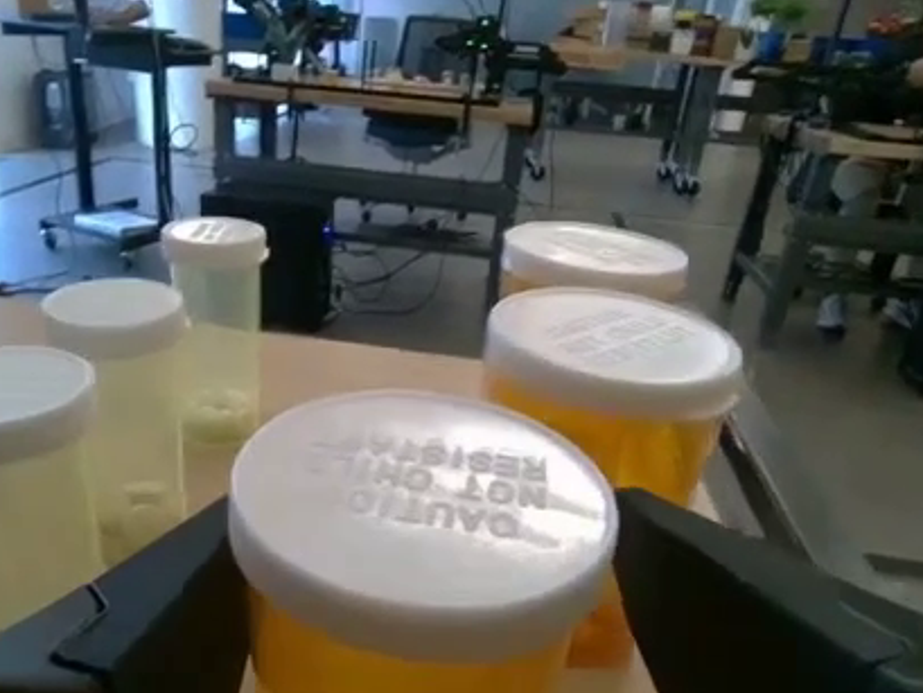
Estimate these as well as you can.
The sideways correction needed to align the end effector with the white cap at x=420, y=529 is 6mm to the left.
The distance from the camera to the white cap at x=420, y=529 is 79mm.
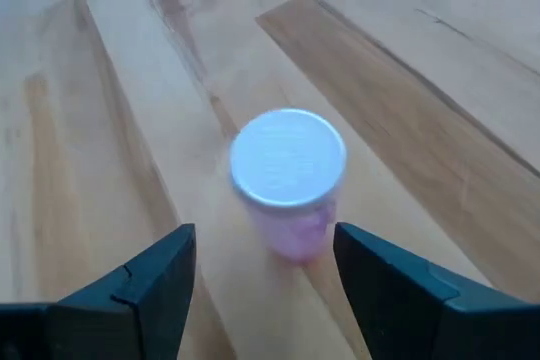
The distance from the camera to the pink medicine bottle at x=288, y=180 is 72mm.
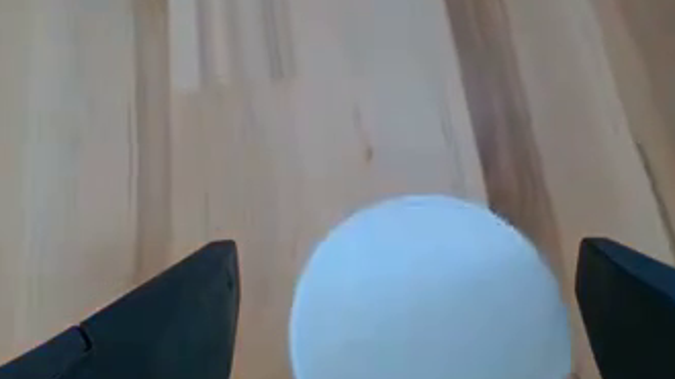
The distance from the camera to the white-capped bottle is 105mm.
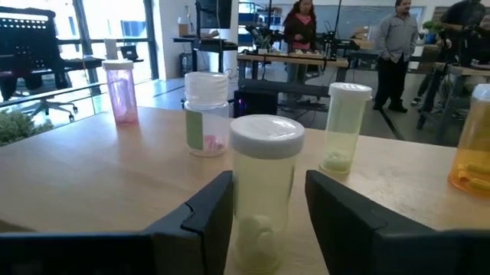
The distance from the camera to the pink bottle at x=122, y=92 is 244mm.
